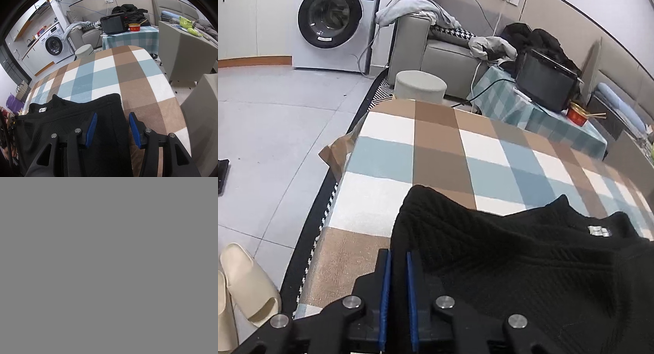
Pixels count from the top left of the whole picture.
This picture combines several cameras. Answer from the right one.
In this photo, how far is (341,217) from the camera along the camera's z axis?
0.212 metres

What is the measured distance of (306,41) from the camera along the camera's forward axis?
5.433ft

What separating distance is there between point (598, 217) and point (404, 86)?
4.102 feet

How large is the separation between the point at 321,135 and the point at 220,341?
113.0 centimetres

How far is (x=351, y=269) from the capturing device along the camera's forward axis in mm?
177

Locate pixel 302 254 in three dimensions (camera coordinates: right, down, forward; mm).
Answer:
(-457, 268, 687)

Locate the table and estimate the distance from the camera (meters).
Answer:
[443,153], 0.338 meters

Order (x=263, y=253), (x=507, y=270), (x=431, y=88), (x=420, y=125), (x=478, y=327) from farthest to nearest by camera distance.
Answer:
1. (x=431, y=88)
2. (x=263, y=253)
3. (x=420, y=125)
4. (x=507, y=270)
5. (x=478, y=327)

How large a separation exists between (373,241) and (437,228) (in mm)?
70

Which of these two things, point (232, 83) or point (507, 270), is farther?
point (232, 83)

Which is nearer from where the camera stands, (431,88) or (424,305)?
(424,305)

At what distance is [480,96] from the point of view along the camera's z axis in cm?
158.7

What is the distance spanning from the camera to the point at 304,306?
14.1cm

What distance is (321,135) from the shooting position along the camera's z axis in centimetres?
120.2

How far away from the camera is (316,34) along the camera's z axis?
1.581 meters

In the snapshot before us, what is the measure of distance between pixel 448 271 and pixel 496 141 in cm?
29.2

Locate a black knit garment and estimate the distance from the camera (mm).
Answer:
(538,272), 205 mm

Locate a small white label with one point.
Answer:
[598, 231]

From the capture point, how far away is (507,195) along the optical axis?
1.025ft

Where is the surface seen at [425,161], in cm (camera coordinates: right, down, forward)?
(-1.4, -2.0, 31.2)
